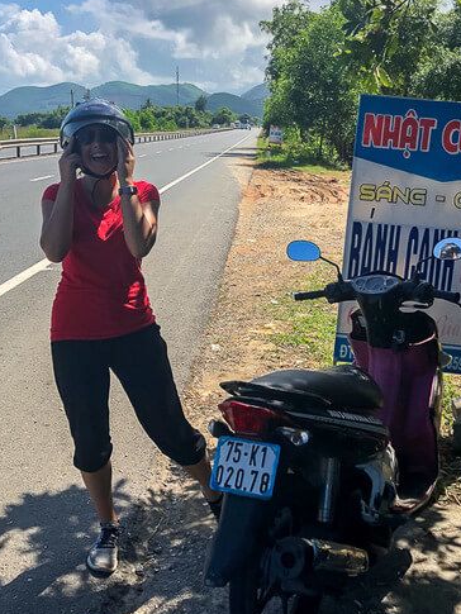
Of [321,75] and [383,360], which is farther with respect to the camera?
[321,75]

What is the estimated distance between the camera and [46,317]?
6172mm

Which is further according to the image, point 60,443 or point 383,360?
point 60,443

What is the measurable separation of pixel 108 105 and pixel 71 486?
6.54 ft

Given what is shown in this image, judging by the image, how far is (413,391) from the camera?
3.19 meters

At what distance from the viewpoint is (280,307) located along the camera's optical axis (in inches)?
273

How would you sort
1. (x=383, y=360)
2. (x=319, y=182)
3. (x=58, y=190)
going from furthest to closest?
1. (x=319, y=182)
2. (x=383, y=360)
3. (x=58, y=190)

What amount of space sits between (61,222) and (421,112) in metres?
2.36

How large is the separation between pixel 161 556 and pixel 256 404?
1.18 meters

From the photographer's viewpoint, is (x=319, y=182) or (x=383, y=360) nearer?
(x=383, y=360)

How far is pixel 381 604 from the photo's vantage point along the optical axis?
2.75 meters

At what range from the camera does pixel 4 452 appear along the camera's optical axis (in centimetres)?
381

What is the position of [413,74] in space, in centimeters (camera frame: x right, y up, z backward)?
(695, 883, -2382)

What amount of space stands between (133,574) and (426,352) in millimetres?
1668

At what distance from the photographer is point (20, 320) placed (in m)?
6.05

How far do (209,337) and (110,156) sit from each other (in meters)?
3.34

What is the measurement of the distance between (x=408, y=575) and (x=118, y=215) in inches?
79.6

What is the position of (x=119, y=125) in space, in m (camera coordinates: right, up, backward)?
(-0.49, 0.79, -2.78)

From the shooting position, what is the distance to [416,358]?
10.4ft

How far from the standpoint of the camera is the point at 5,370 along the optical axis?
492 cm

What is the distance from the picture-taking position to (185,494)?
3527 mm

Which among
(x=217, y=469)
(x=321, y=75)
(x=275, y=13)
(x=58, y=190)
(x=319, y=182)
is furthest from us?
(x=275, y=13)

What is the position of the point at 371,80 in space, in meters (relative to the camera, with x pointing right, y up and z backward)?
(1.06, 1.69, -4.69)
